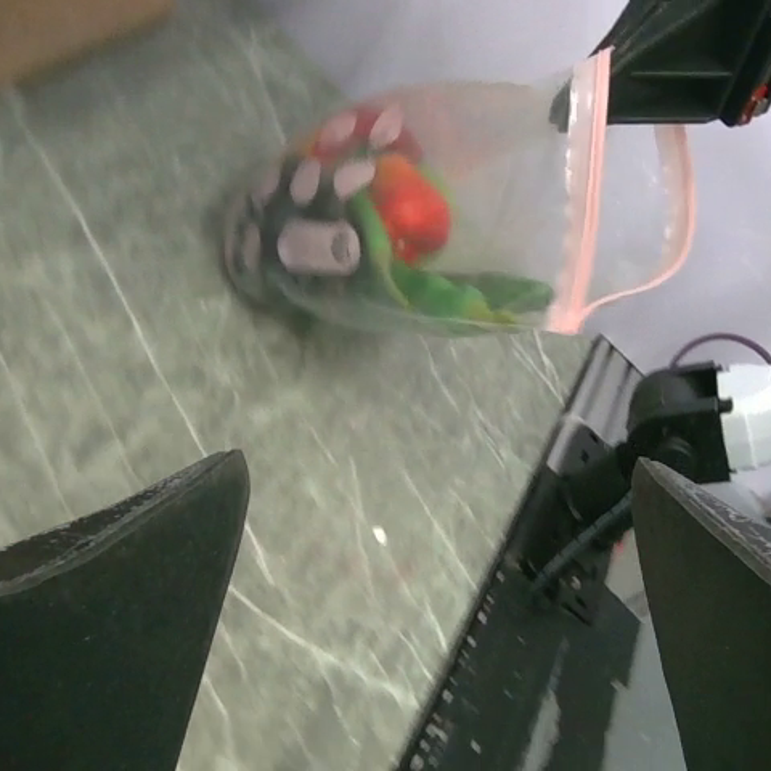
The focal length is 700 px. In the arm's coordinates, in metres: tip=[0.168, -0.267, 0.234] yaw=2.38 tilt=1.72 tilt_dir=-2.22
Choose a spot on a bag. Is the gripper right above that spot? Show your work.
Bag: pixel (424, 224)
Spot straight below the gripper: below the picture
Offset right in the picture ~ 0.018 m
Offset up in the picture ~ 0.226 m
Picture right, in the arm's axes = (cos(yaw), sin(yaw)) = (cos(2.38), sin(2.38)) = (-0.724, 0.690)
Picture up, in the arm's axes = (-sin(yaw), cos(yaw)) = (-0.690, -0.724)
Move = offset right * picture right + offset up * picture up = 0.018 * (-0.724, 0.690) + 0.226 * (-0.690, -0.724) = (-0.169, -0.151) m
Target = tip + move = (0.168, -0.267) + (-0.169, -0.151) = (-0.001, -0.418) m
Distance to move = sqrt((-0.169)**2 + (-0.151)**2) = 0.227 m
Lined up (within 0.02 m)? 0.227 >= 0.02, so no
